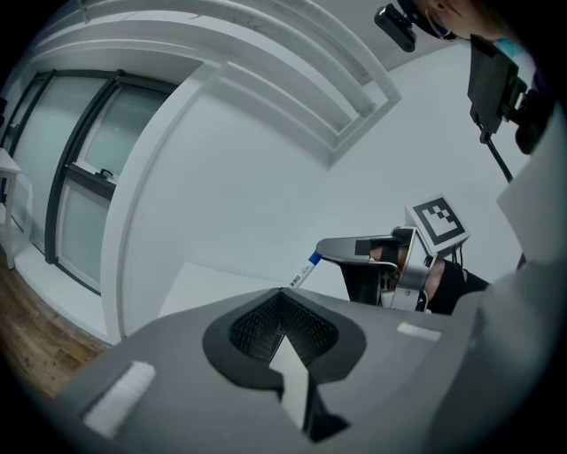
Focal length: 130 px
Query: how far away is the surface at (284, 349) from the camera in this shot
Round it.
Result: around 27 centimeters
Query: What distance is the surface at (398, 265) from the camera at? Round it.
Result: around 12 centimeters
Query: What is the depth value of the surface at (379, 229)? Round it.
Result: around 47 centimeters
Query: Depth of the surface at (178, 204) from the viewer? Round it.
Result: around 49 centimeters
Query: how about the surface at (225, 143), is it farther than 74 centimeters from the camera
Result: no
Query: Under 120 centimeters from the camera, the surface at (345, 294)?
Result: yes
